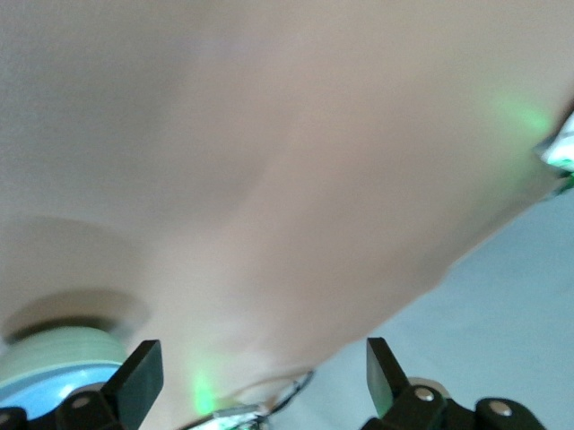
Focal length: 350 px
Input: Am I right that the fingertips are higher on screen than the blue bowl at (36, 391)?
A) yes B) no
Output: A) yes
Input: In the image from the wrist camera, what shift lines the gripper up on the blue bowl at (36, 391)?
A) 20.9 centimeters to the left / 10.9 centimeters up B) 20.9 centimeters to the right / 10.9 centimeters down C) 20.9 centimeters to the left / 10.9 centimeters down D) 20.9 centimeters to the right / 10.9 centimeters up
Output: C) 20.9 centimeters to the left / 10.9 centimeters down
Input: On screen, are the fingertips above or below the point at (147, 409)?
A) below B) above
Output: B) above
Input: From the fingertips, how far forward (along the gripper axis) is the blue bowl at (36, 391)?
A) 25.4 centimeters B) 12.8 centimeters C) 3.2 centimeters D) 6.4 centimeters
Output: B) 12.8 centimeters
